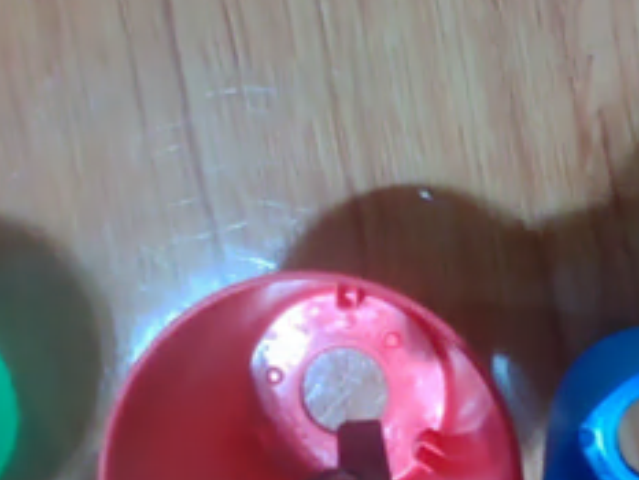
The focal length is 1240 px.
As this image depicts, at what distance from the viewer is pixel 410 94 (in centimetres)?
31.1

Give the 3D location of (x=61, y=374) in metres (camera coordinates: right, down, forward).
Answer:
(-0.067, 0.035, 0.323)

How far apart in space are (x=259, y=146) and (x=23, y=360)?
0.083 metres

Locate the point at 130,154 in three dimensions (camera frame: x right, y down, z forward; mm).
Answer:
(-49, -22, 318)

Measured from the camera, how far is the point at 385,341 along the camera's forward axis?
1.029ft

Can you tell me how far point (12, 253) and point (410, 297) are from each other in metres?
0.104

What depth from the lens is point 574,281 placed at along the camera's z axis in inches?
12.19

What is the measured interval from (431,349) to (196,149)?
0.257 ft

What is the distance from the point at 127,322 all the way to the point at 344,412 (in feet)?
0.197

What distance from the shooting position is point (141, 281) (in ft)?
1.049

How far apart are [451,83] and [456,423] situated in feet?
0.277

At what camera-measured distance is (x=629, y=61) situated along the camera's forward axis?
305mm

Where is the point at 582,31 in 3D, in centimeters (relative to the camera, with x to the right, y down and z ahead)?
(6.6, -5.2, 30.6)

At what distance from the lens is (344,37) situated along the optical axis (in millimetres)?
311

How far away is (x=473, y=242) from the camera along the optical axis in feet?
1.021

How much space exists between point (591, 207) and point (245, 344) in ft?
0.302

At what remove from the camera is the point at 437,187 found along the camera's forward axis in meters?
0.311

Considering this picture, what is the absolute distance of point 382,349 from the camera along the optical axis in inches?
12.36
